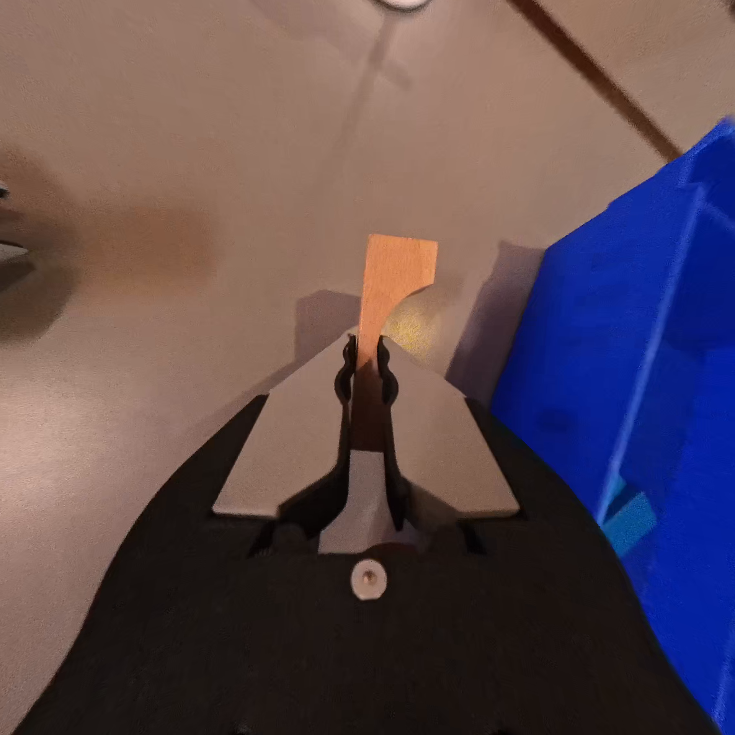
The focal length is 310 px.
### which one closer to camera, pixel (x=124, y=134) or pixel (x=386, y=257)?
pixel (x=386, y=257)

### which one closer to camera, pixel (x=301, y=348) or pixel (x=545, y=170)?
pixel (x=301, y=348)

### which one closer to camera, pixel (x=75, y=249) or pixel (x=689, y=50)?
pixel (x=75, y=249)

